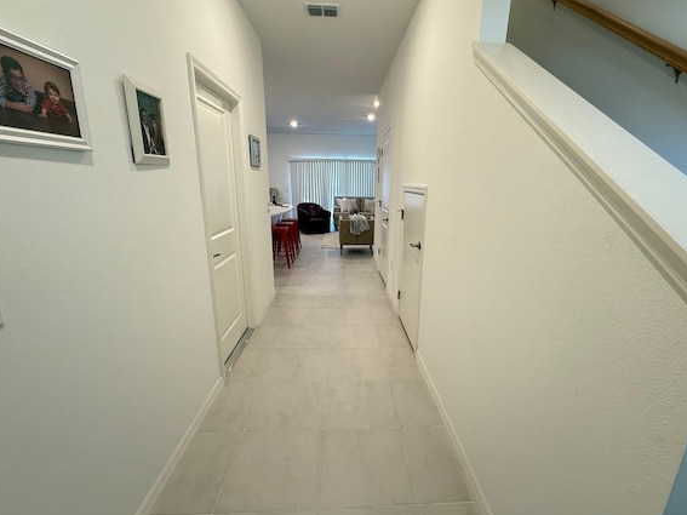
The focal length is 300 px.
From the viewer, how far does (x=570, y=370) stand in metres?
0.74

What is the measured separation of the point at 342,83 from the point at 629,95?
338 centimetres

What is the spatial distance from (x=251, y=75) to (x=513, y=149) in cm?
250

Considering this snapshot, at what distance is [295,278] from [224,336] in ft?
7.00

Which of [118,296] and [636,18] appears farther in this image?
[636,18]

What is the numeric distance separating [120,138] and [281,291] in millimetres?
2818

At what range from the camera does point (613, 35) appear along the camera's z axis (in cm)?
164

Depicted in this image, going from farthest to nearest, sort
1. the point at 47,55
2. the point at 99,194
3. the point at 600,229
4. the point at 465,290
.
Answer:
the point at 465,290
the point at 99,194
the point at 47,55
the point at 600,229

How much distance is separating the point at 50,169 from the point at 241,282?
1859mm

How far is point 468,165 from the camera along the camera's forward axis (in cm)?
137

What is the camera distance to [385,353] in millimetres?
2450

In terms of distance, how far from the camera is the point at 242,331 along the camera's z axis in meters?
2.72

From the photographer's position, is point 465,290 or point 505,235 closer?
point 505,235

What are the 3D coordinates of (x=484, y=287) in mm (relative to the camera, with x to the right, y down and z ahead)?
(594, 127, 1229)

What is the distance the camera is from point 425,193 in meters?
2.03

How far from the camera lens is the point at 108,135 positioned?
1.10 meters

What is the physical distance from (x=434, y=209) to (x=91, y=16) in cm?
169

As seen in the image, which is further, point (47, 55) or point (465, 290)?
point (465, 290)

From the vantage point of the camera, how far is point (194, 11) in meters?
1.68

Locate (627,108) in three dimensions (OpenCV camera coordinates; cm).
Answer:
(160, -84, 161)

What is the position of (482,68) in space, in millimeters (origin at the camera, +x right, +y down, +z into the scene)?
(565, -760, 1188)

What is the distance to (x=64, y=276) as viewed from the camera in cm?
94

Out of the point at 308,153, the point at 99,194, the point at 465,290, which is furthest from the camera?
the point at 308,153
